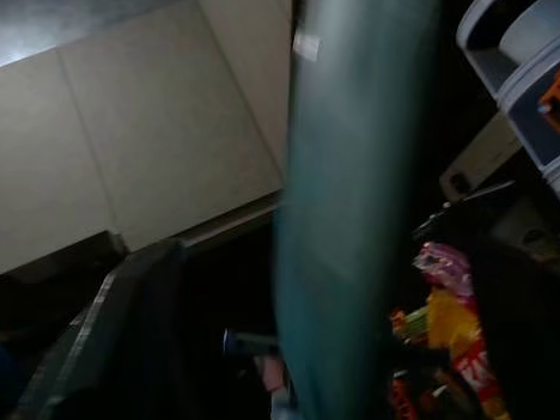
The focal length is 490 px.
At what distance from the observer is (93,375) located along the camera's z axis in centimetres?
6.6

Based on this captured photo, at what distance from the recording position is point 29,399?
6.3 centimetres

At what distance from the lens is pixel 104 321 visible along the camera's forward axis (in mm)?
73

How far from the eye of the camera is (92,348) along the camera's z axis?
2.71 inches

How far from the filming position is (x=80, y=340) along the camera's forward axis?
0.229 feet

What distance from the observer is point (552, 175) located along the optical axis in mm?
489

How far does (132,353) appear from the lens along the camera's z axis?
0.243 feet
